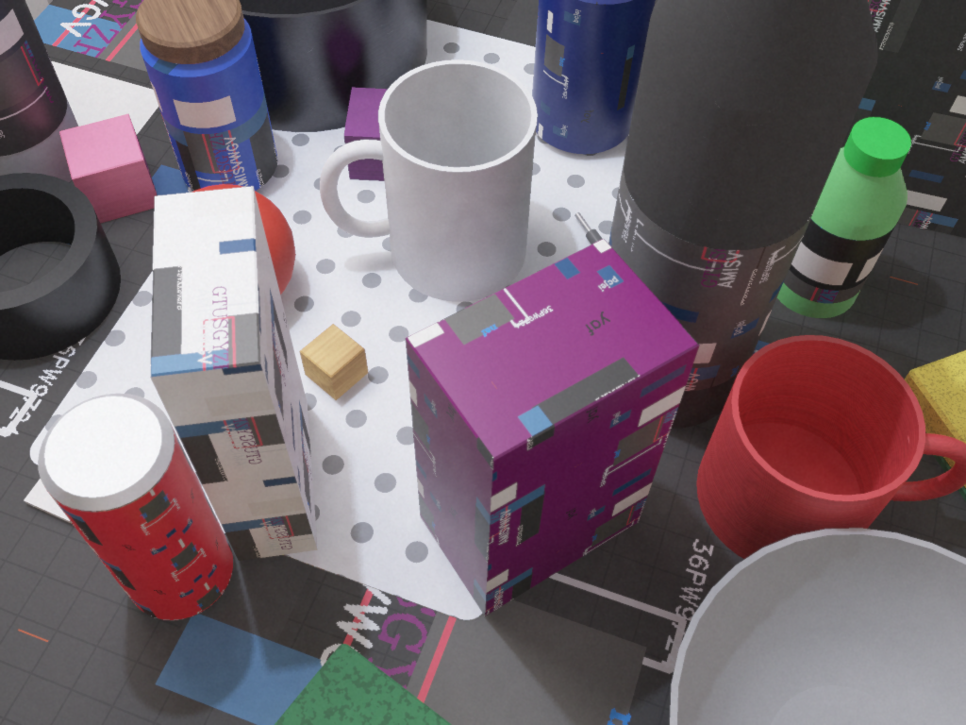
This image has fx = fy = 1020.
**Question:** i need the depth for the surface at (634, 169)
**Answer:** 44.1 centimetres from the camera.

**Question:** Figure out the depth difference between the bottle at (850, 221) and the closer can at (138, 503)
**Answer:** That's about 14.1 centimetres.

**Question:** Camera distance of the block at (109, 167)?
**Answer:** I'd estimate 60.9 centimetres.

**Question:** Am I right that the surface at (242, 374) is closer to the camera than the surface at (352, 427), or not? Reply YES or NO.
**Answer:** YES

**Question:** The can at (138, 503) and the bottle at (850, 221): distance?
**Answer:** Best guess: 38.1 centimetres.

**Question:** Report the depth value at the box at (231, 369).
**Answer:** Roughly 37.6 centimetres.

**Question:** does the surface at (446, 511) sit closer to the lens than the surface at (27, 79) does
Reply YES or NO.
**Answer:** YES

